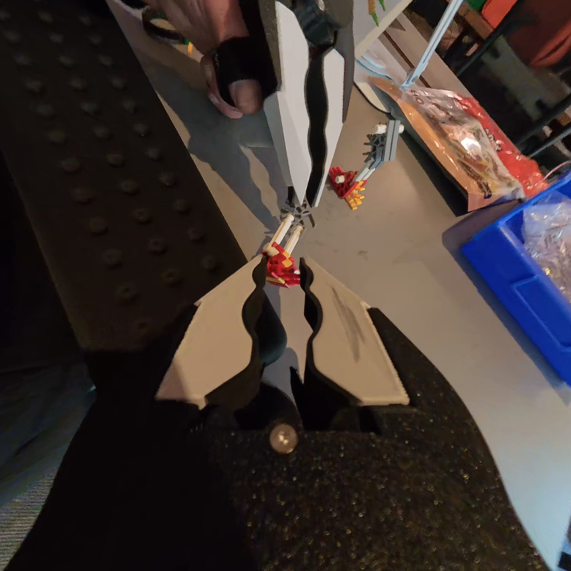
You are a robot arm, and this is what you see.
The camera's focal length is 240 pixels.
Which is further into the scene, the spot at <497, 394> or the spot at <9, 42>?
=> the spot at <497, 394>
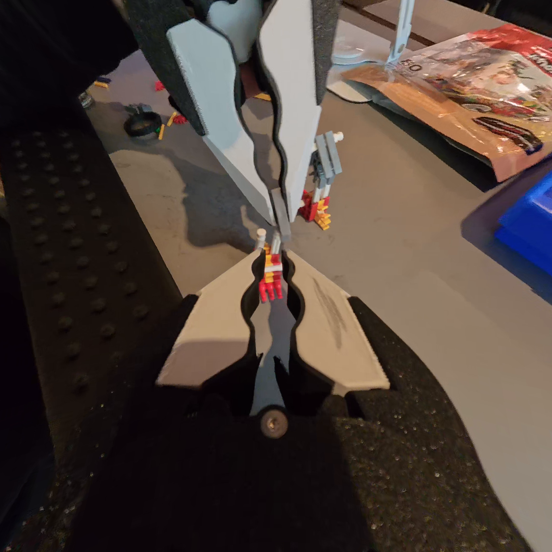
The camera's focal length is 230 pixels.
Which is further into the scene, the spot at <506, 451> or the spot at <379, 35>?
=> the spot at <379, 35>
